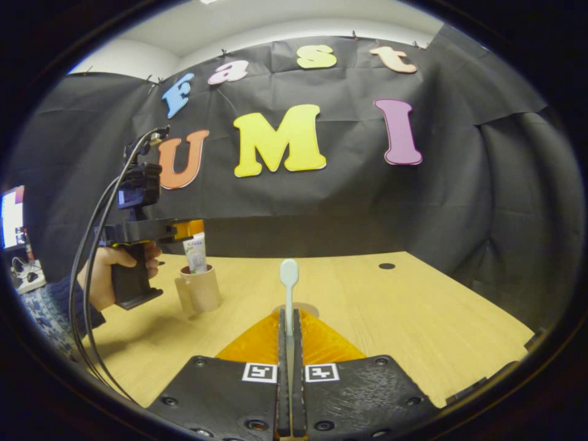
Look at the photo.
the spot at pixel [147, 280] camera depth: 19.2 centimeters
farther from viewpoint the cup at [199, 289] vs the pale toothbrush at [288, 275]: the cup
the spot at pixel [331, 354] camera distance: 7.8 centimeters
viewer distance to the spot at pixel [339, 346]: 8.6 centimeters
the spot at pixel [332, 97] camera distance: 65.7 centimeters
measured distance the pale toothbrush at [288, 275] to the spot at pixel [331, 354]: 8.5 centimeters
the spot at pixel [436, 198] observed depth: 59.4 centimeters
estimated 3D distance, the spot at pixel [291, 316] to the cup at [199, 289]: 26.5 centimeters
